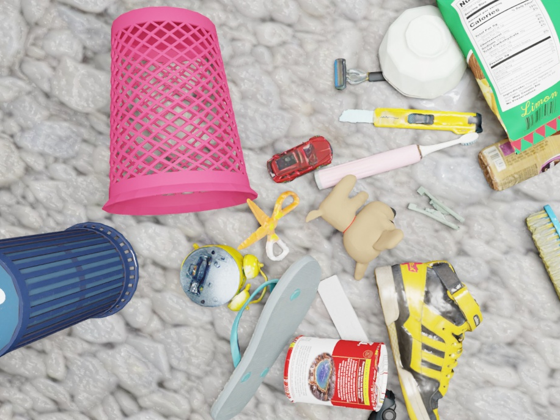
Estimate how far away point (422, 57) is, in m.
0.672
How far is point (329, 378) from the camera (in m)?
0.689
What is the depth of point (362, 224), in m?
0.674
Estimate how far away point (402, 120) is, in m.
0.738
